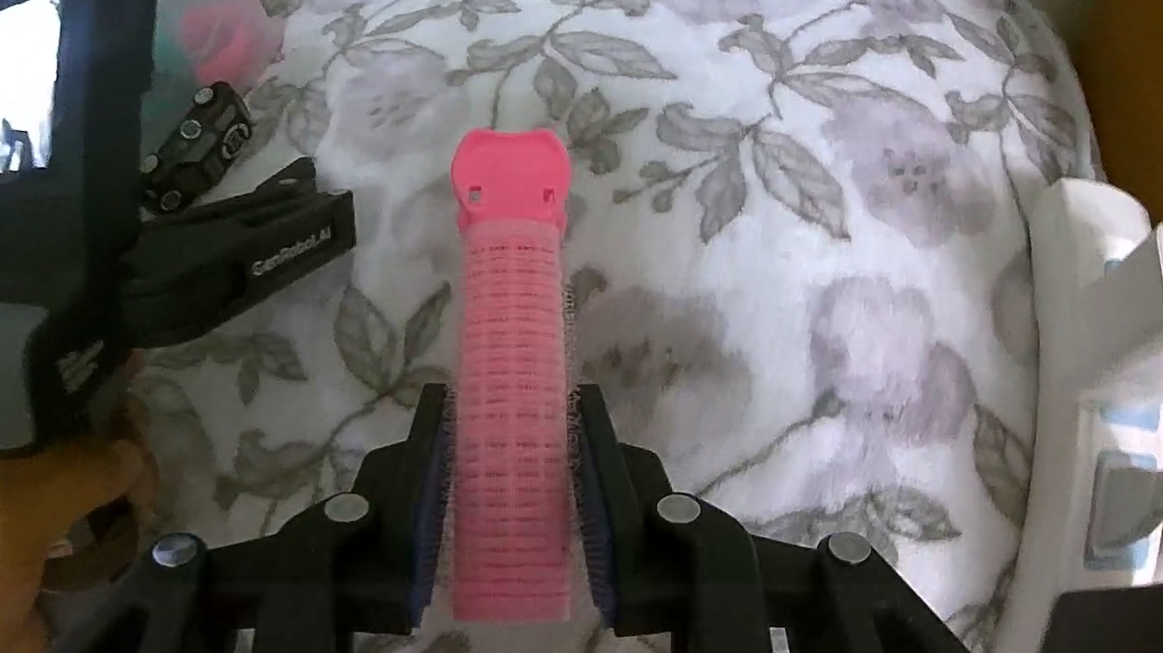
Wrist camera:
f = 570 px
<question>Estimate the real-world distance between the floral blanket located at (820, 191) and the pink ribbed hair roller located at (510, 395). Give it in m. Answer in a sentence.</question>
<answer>The straight-line distance between the floral blanket and the pink ribbed hair roller is 0.135 meters.</answer>
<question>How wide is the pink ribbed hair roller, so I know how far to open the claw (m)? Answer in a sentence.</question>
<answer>Side to side, the width of the pink ribbed hair roller is about 0.021 meters.</answer>
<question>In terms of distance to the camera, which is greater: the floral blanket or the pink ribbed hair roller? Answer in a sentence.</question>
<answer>Between the floral blanket and the pink ribbed hair roller, the object deeper in the scene is the floral blanket.</answer>
